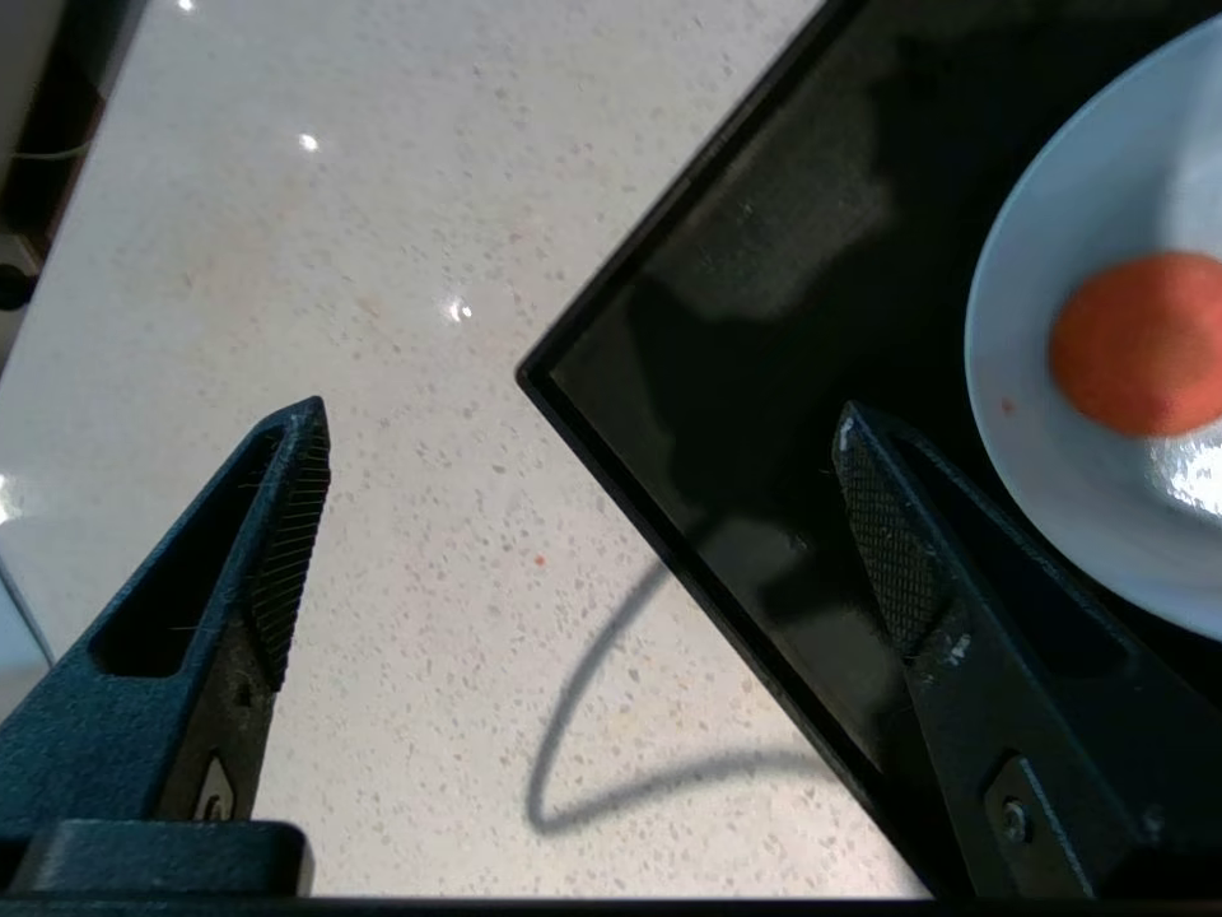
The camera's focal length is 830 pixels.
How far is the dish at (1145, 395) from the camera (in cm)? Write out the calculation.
Physical size ≈ 10.9 cm
Edge pixels: (1145, 59), (1145, 609)
Apparent size = 609 − 59 = 550 px
Depth = focal length × physical size / apparent size = 830 × 10.9 / 550 = 16.4 cm
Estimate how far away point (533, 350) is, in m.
0.29
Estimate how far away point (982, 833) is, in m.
0.09
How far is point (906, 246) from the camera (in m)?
0.23
